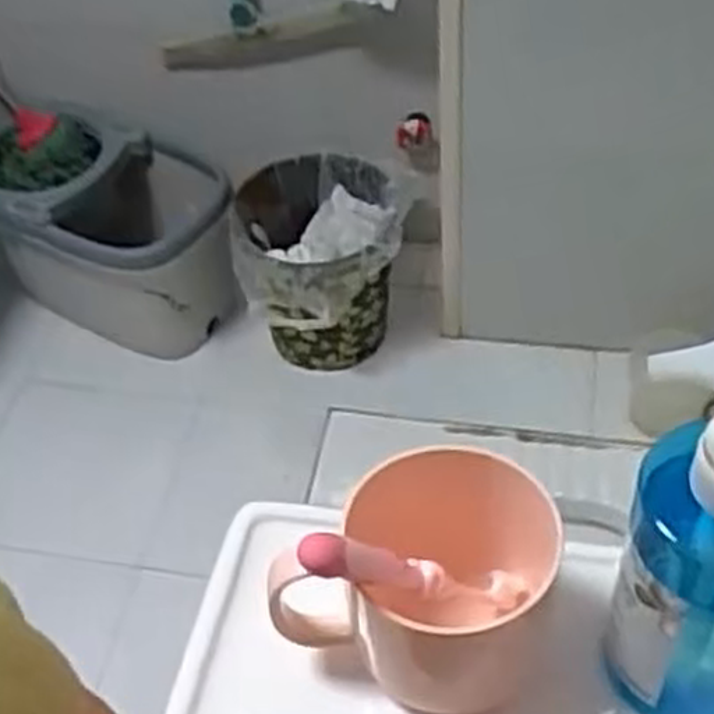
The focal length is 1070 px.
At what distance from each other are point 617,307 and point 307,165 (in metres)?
0.58

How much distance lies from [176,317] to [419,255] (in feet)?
1.48

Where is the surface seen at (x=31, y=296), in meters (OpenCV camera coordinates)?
(-0.604, -0.112, 1.990)

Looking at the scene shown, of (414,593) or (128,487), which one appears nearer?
(414,593)

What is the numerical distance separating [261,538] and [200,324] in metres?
1.37

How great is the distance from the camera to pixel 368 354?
186.0 cm

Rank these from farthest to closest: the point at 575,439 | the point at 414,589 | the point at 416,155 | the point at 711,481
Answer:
the point at 416,155 → the point at 575,439 → the point at 414,589 → the point at 711,481

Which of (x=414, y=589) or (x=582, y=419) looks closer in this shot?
(x=414, y=589)

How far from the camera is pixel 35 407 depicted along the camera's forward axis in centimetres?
200.9

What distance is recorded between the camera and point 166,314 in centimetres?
180.8

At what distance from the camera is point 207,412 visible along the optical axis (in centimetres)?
196.7

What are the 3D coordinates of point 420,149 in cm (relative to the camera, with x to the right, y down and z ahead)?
(10.9, -35.5, 184.2)

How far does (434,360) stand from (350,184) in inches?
13.16

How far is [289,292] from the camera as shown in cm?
167.2

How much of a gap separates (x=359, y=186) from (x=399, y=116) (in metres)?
0.16

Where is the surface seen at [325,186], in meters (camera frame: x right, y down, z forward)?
(-0.054, -0.294, 1.846)

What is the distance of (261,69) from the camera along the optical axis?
6.287 feet

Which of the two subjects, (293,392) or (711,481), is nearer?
(711,481)

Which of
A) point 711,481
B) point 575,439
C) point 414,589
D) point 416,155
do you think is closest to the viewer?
point 711,481

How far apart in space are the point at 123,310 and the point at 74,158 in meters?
0.29

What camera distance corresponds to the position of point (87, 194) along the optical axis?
1862 millimetres

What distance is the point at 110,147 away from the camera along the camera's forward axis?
2075mm

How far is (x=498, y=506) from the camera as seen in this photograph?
3.491 feet
